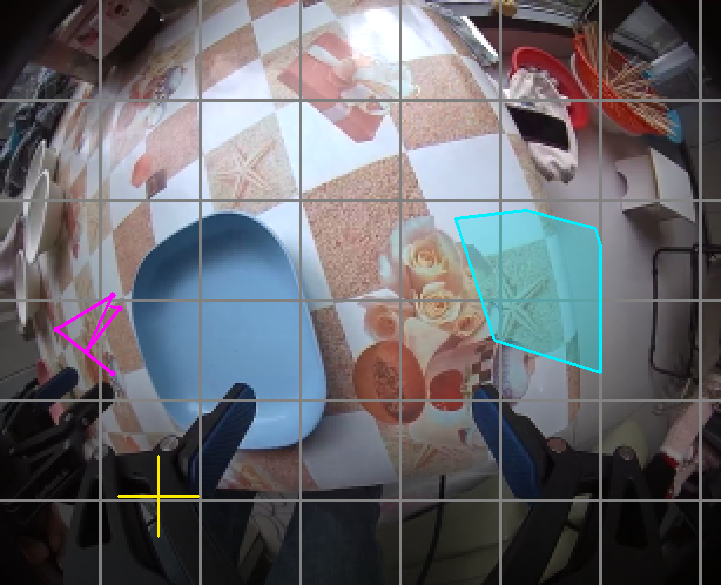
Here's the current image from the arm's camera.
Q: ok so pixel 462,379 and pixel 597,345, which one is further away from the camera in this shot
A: Pixel 597,345.
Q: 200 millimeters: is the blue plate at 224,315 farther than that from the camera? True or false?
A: False.
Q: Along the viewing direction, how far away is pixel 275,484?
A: About 183 millimeters.
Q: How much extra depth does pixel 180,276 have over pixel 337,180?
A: About 25 millimeters.
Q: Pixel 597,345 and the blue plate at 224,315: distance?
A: About 919 millimeters.
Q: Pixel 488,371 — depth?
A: About 141 millimeters.
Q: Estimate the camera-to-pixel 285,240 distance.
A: About 149 millimeters.
